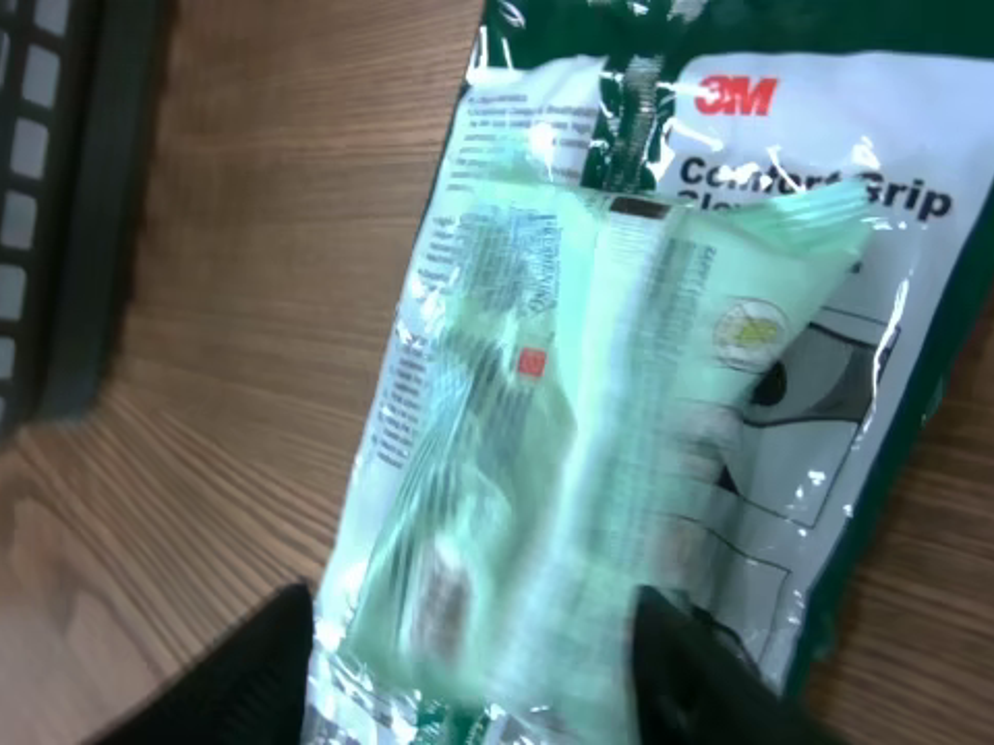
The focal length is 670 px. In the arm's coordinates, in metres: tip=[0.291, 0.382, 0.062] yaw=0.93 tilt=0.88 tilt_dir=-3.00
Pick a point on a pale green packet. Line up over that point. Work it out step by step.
Pale green packet: pixel (624, 303)
Where the gripper would land: (598, 586)
Gap right in the image ≈ 0.010 m
Gap up in the image ≈ 0.050 m
Image right, in the arm's axes = (cos(yaw), sin(yaw)) = (cos(0.93), sin(0.93)) = (0.598, 0.802)
Image up, in the arm's axes = (-sin(yaw), cos(yaw)) = (-0.802, 0.598)
Move = gap right * image right + gap up * image up = 0.010 * (0.598, 0.802) + 0.050 * (-0.802, 0.598) = (-0.034, 0.038) m
New position = tip + move = (0.291, 0.382) + (-0.034, 0.038) = (0.257, 0.420) m
Length of the move = sqrt((-0.034)^2 + 0.038^2) = 0.051 m
Lined up before moving (within 0.02 m)? 0.051 >= 0.02, so no
